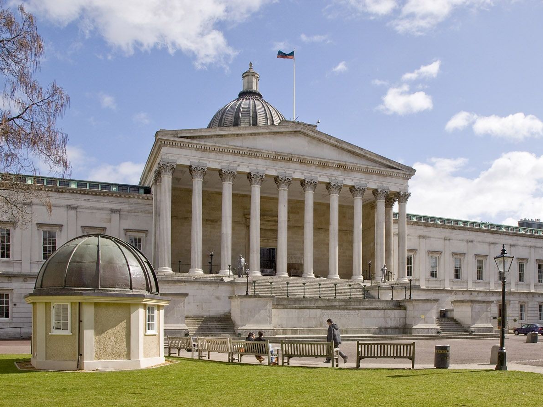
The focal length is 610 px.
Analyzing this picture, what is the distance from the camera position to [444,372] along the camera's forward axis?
63.0ft

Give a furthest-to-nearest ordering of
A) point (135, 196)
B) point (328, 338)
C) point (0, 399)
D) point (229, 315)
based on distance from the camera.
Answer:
point (135, 196) > point (229, 315) > point (328, 338) > point (0, 399)

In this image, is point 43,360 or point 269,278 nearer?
point 43,360

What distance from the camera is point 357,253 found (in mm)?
48755

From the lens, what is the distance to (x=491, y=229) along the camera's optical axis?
212ft

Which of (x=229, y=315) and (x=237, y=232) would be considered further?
(x=237, y=232)

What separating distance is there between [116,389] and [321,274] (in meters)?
42.0

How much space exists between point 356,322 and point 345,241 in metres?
17.7

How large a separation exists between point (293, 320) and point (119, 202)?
19.3 meters

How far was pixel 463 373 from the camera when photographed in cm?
1891

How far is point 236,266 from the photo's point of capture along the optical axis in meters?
50.9

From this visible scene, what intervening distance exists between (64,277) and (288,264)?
121ft

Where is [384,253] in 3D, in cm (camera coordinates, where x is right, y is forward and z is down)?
(954, 5156, 424)

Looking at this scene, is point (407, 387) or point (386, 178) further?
point (386, 178)

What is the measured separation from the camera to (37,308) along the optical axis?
65.3ft

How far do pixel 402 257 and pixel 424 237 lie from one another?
11.4 meters

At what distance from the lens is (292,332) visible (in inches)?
1451

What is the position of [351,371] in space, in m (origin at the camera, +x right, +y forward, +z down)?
(2.59, 19.64, 5.38)

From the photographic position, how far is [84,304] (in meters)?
18.9

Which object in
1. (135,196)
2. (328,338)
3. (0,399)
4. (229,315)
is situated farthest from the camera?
(135,196)

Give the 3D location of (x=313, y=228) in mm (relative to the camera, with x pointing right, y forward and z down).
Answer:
(3673, 53518, 2185)

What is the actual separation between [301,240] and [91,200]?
1868cm

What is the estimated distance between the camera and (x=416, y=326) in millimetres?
40966
